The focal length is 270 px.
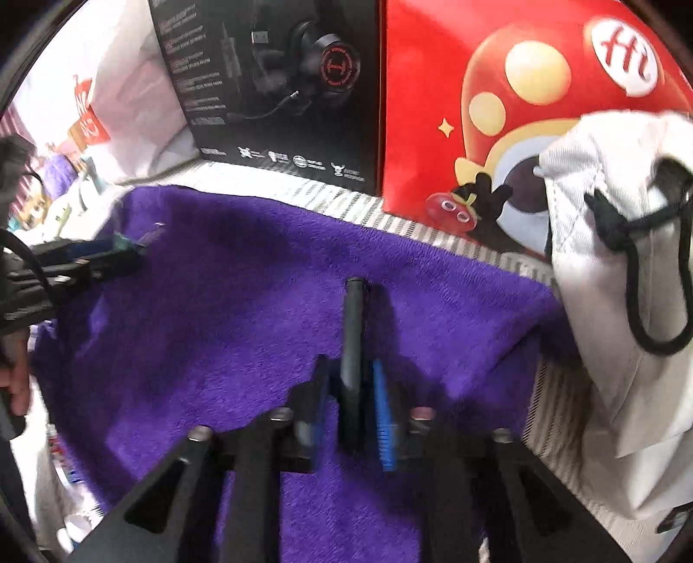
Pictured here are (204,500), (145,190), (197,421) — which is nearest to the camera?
(204,500)

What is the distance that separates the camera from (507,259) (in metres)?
0.150

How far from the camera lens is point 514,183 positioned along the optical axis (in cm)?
10.2

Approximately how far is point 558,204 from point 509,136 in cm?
3.8

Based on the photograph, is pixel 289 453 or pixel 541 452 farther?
pixel 541 452

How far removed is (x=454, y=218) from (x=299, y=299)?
10.1 centimetres

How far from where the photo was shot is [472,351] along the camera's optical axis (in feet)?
0.368

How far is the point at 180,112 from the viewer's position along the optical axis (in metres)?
0.184

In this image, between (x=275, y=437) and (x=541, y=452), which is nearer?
(x=275, y=437)

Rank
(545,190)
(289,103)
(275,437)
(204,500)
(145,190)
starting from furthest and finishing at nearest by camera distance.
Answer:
(145,190) > (289,103) > (545,190) > (275,437) > (204,500)

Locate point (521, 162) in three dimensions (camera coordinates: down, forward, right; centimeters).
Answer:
(-6.0, 9.1, 7.6)

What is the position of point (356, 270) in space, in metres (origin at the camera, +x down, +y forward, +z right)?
(-0.013, 0.136, 0.002)

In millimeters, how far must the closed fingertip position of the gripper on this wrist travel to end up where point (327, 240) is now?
66

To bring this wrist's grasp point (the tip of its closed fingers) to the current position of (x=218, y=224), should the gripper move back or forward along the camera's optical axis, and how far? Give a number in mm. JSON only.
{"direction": "forward", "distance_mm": 27}

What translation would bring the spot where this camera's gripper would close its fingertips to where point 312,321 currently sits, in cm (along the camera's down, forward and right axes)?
(-2.3, 1.0, -2.2)

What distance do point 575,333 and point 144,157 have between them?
0.376 meters

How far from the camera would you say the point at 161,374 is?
0.418 feet

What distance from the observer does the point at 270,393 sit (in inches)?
4.84

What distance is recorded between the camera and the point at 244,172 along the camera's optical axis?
21.9cm

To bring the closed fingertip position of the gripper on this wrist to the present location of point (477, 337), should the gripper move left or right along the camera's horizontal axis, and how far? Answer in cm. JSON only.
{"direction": "right", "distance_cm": 5.7}

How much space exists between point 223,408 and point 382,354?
88mm

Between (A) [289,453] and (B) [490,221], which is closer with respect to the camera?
(A) [289,453]

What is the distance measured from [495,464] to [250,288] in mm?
147

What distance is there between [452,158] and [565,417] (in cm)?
16.0

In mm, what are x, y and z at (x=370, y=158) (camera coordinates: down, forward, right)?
(-92, 162, 12)

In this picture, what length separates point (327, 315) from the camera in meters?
0.139

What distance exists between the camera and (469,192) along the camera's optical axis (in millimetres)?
123
